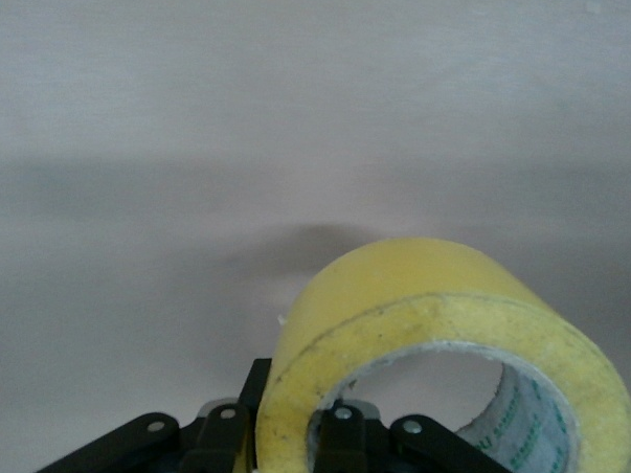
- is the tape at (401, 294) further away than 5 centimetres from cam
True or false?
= true
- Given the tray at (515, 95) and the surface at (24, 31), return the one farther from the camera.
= not found
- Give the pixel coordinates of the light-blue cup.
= light-blue cup not visible
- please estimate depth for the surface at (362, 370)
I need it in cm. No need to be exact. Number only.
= 11
